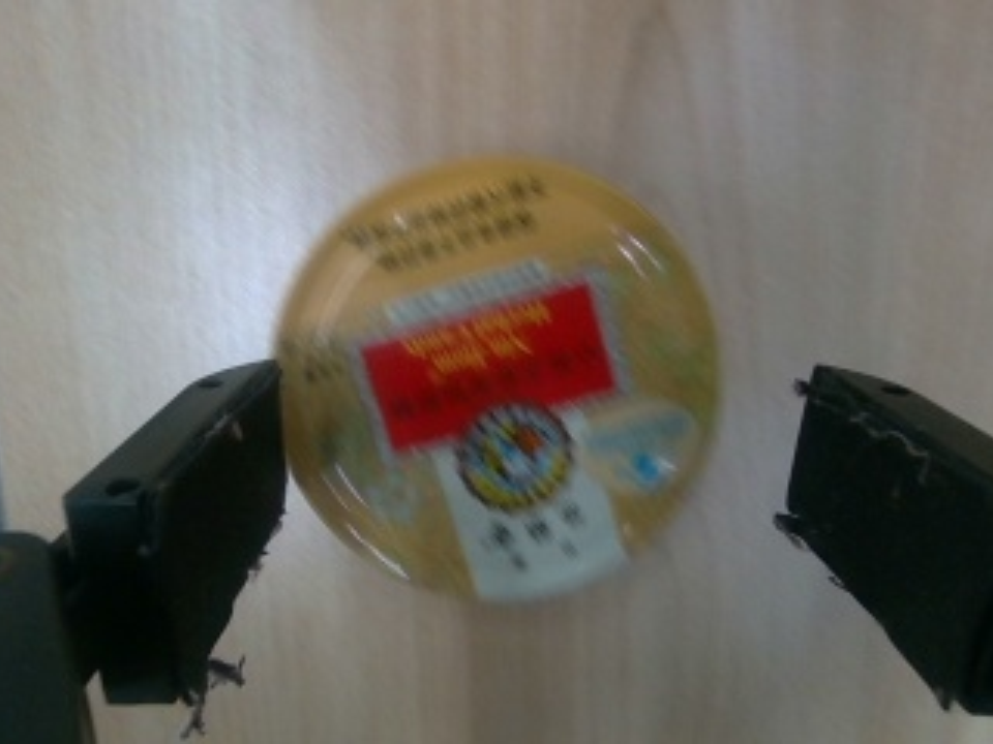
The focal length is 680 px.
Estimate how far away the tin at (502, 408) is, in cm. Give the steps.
Actual size ≈ 7.3 cm
Opposite edges: (476, 159), (522, 597)
Size in pixels = √((522 - 476)² + (597 - 159)²) = 440 px
Depth = focal length · actual size / size in pixels = 680 · 7.3 / 440 = 11.3 cm
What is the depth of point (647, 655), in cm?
14.1
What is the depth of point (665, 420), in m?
0.111
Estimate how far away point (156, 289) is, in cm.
12.8
